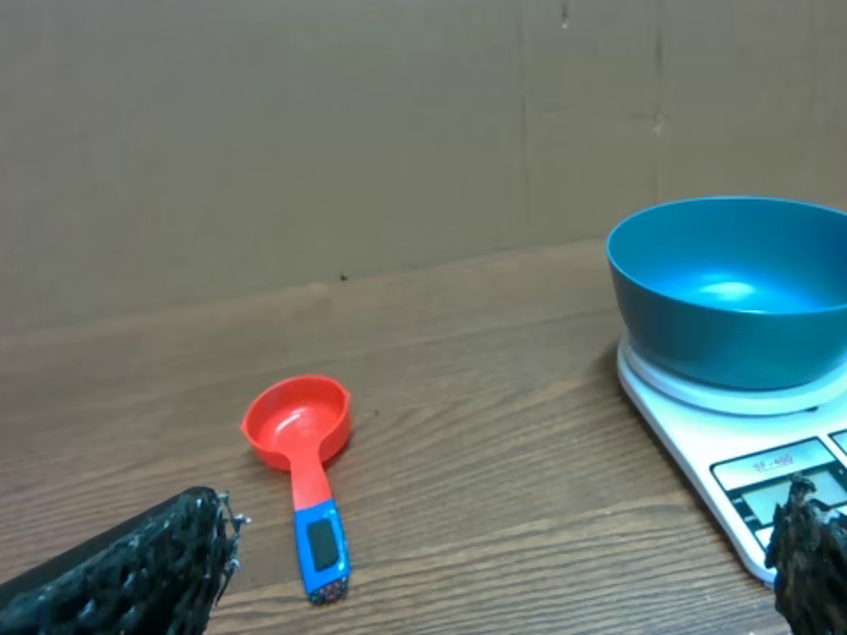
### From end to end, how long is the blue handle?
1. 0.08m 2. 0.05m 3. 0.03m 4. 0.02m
2.

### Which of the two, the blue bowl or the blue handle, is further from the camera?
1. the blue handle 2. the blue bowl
2.

